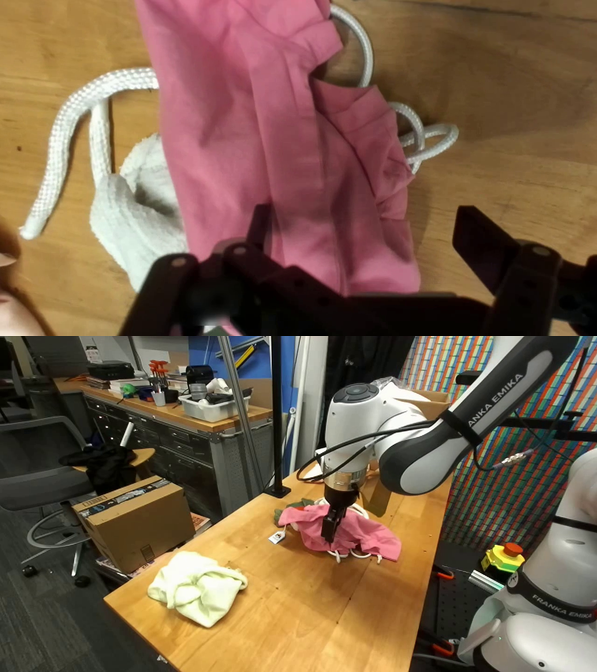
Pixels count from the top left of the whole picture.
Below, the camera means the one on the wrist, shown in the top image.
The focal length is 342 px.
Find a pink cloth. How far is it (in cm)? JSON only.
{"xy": [224, 117], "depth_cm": 18.2}
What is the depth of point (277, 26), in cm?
19.3
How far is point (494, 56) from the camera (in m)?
0.194
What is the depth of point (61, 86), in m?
0.259
